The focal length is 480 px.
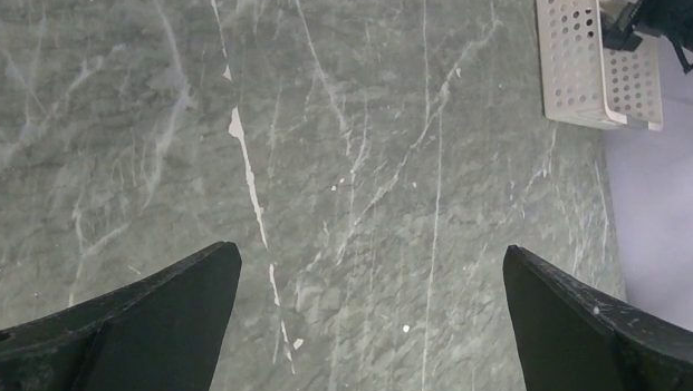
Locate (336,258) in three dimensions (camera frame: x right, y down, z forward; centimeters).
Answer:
(-0.7, 5.1, 38.7)

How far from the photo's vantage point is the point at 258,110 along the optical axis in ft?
1.156

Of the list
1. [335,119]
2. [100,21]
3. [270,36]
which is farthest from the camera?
[335,119]

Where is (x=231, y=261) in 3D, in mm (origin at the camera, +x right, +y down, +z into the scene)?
(-34, 20, 148)

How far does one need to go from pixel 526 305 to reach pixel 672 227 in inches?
29.63

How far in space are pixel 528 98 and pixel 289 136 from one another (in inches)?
13.91

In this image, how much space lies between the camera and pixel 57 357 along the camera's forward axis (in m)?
0.072

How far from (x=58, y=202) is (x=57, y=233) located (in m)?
0.017

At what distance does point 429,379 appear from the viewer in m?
0.443

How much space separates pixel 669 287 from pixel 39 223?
83.8cm

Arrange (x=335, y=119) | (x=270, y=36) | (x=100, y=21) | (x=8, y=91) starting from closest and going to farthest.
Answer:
(x=8, y=91)
(x=100, y=21)
(x=270, y=36)
(x=335, y=119)

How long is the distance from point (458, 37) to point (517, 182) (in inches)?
7.14

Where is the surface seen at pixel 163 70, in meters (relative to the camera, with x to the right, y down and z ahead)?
(-0.114, -0.079, 0.314)

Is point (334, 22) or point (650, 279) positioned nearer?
point (334, 22)

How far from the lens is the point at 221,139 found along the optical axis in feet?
1.096

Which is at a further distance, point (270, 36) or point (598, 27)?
point (598, 27)

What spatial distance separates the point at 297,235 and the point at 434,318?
6.75 inches

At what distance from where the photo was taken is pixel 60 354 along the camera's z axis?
7.3cm

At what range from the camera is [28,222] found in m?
0.266

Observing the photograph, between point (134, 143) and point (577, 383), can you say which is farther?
point (134, 143)

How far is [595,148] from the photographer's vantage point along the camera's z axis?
2.270 feet

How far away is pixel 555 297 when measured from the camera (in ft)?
0.323

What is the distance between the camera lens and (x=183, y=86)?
1.053 ft
